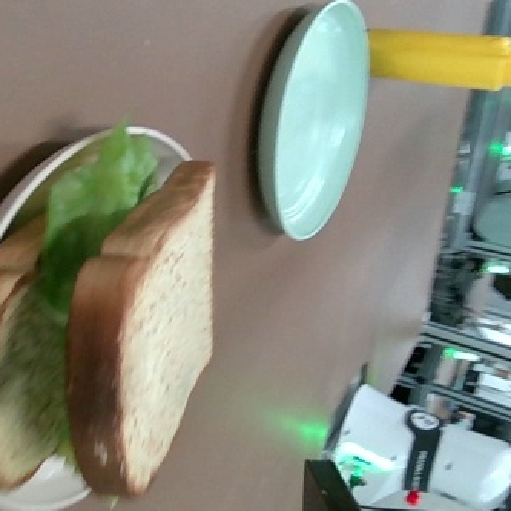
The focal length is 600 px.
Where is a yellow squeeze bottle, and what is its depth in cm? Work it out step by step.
Location: (458, 60)
Edge pixels: (463, 87), (466, 36)
Size in pixels = √((466 − 463)² + (87 − 36)²) = 51 px
Physical size ≈ 4.6 cm
Distance from the camera = focal length × physical size ÷ size in pixels = 600 × 4.6 ÷ 51 = 54.1 cm
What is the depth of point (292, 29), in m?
0.470
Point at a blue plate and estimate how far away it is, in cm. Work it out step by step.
Location: (313, 109)
Edge pixels: (289, 234), (336, 0)
Size in pixels = √((336 − 289)² + (234 − 0)²) = 239 px
Physical size ≈ 19.2 cm
Distance from the camera = focal length × physical size ÷ size in pixels = 600 × 19.2 ÷ 239 = 48.2 cm
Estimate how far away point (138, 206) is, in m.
0.244
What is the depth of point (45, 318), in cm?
23.8
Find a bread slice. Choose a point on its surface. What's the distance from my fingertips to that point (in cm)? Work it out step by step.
Where the fingertips would meet: at (130, 472), depth ≈ 16.4 cm
Bread slice: at (140, 324), depth ≈ 20.9 cm
Forward = object depth − fingertip depth = 20.9 − 16.4 = 4.5 cm
Right of the fingertips ≈ 0.1 cm
Down from the fingertips ≈ -3.5 cm
Distance = √(forward² + right² + down²) = √(4.5² + 0.1² + (-3.5)²) = 5.7 cm
